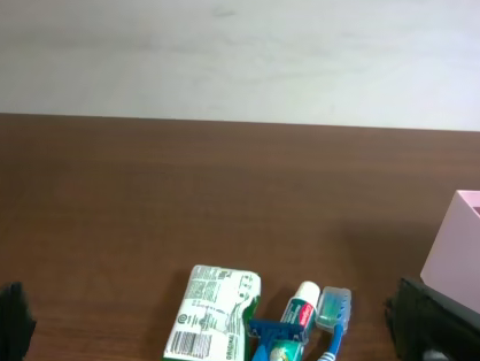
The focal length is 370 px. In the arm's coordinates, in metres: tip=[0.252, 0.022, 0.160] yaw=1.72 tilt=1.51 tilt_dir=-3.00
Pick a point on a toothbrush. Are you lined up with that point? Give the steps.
Toothbrush: pixel (333, 308)
Going straight down, the gripper lands: below the picture
Gap right in the picture ≈ 0.095 m
Gap up in the picture ≈ 0.127 m
Picture right, in the arm's axes = (cos(yaw), sin(yaw)) = (cos(1.72), sin(1.72)) = (-0.149, 0.989)
Picture up, in the arm's axes = (-sin(yaw), cos(yaw)) = (-0.989, -0.149)
Move = gap right * picture right + gap up * picture up = 0.095 * (-0.149, 0.989) + 0.127 * (-0.989, -0.149) = (-0.140, 0.075) m
New position = tip + move = (0.252, 0.022) + (-0.140, 0.075) = (0.112, 0.097) m
Length of the move = sqrt((-0.140)^2 + 0.075^2) = 0.159 m
Lined up (within 0.02 m)? 0.159 >= 0.02, so no
